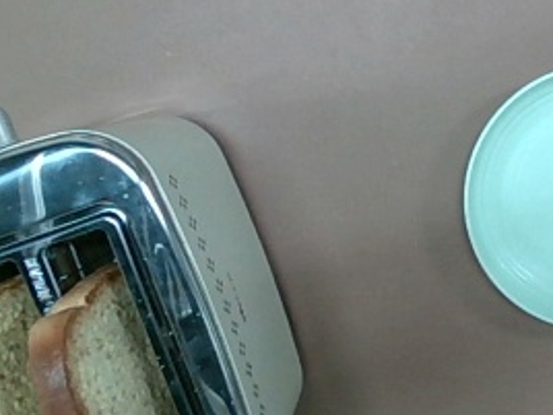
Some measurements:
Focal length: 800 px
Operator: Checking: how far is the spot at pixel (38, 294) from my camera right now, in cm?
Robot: approximately 46.1 centimetres
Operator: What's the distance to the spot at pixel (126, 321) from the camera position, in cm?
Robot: approximately 47.5 centimetres
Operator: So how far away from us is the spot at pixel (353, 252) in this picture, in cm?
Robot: approximately 61.7 centimetres
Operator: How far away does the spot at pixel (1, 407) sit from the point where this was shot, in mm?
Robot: approximately 448 millimetres
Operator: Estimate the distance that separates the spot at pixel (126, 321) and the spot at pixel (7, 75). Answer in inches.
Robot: approximately 10.2 inches
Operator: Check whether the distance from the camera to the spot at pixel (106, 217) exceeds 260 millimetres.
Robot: yes
